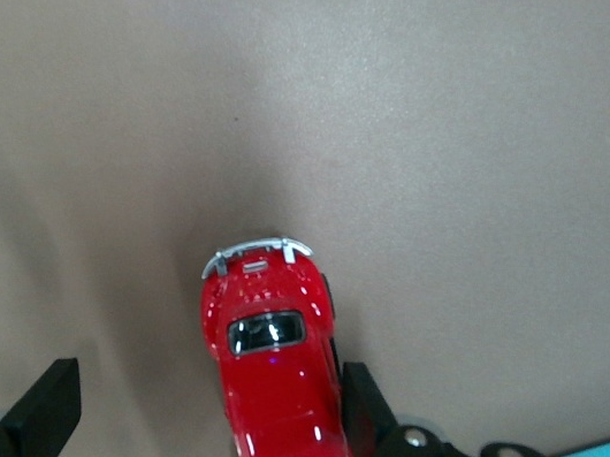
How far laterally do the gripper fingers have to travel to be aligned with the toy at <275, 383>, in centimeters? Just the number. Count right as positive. 2.0
